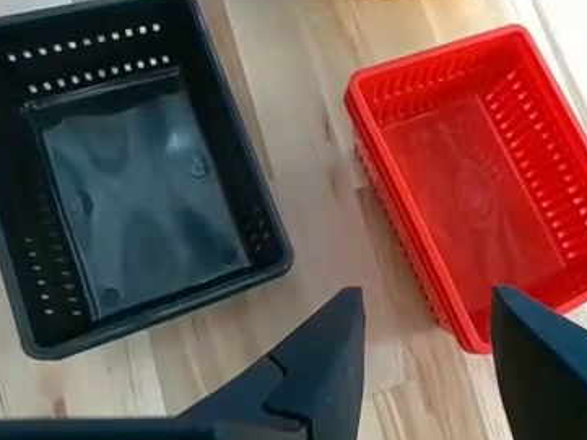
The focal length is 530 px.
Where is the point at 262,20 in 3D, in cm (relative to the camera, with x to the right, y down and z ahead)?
(-1.9, -13.1, 35.2)

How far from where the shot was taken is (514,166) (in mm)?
324

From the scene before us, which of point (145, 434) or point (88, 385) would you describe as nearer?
point (145, 434)

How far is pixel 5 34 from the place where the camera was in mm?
270

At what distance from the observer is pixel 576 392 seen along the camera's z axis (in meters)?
0.06

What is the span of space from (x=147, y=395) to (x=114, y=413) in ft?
0.06

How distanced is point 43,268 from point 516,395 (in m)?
0.24

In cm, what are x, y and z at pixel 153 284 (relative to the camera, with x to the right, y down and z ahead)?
(-7.3, 3.5, 29.9)

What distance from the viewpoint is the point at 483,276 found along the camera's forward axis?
1.003ft

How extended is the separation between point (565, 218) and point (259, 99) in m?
0.20

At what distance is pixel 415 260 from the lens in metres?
0.28

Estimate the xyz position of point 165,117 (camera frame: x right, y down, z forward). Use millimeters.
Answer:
(-73, -60, 324)

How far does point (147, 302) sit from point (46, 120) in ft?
0.39

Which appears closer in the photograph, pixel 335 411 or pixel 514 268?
pixel 335 411

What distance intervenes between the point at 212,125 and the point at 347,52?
110 mm

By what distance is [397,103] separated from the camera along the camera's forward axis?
1.015 ft

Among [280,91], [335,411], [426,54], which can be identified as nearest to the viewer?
[335,411]

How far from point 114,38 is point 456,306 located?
0.731 feet

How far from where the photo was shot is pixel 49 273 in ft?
0.90

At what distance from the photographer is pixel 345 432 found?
7.8 centimetres

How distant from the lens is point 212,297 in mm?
248

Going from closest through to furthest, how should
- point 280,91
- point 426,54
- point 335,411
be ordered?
point 335,411
point 426,54
point 280,91

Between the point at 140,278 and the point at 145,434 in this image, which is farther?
the point at 140,278
